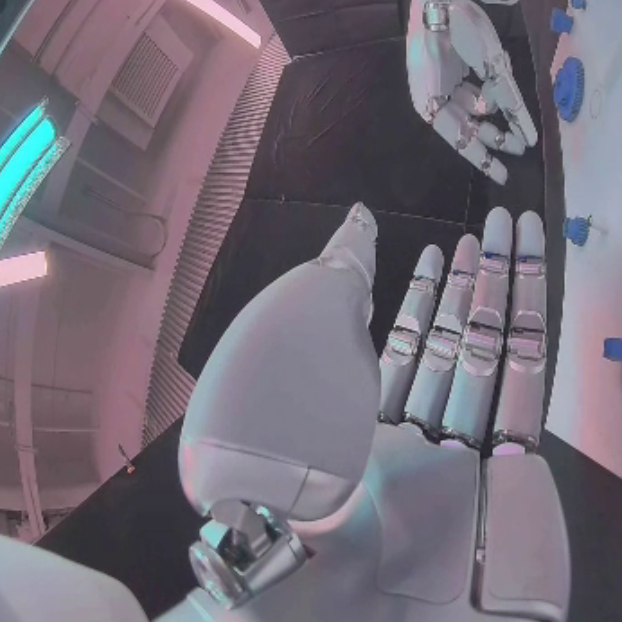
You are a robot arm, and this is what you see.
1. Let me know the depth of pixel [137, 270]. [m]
1.783 meters
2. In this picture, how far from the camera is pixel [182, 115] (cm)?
169.4 centimeters
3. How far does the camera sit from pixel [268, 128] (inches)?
44.0 inches
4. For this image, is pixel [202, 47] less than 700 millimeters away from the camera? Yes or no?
no
